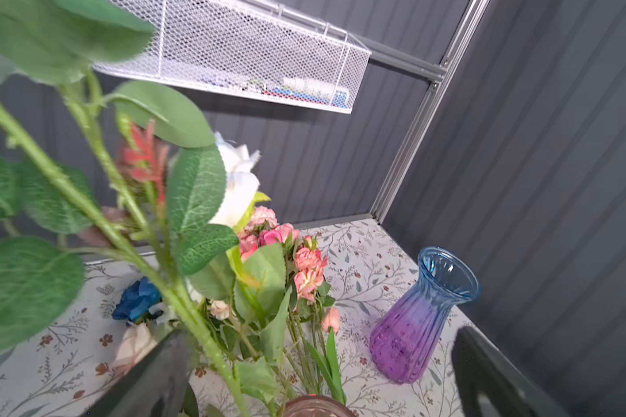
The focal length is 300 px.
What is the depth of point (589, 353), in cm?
60.0
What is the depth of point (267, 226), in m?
0.623
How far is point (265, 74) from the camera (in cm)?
48.6
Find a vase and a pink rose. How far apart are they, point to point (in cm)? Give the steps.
Vase: pixel (407, 331), depth ≈ 49.4 cm
Pink rose: pixel (330, 322), depth ≈ 51.8 cm
Offset in the image plane ≈ 12.6 cm
Depth offset = 51.8 - 49.4 = 2.4 cm
Straight-line distance = sqrt(offset in the image plane^2 + depth offset^2) = sqrt(12.6^2 + 2.4^2) = 12.8 cm
